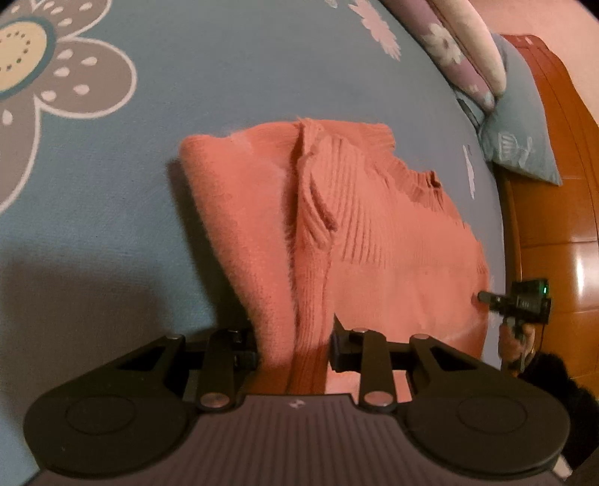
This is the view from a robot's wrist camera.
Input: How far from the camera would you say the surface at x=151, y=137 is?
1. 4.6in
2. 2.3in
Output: 1.
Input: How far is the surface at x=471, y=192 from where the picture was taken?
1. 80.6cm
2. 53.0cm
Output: 2.
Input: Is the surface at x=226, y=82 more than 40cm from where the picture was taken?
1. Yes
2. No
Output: 2.
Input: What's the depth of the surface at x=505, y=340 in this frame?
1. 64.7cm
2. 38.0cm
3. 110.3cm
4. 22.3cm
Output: 2.
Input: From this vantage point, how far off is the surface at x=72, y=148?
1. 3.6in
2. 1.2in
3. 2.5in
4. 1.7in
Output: 1.
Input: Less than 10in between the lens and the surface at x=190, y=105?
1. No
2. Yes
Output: 2.
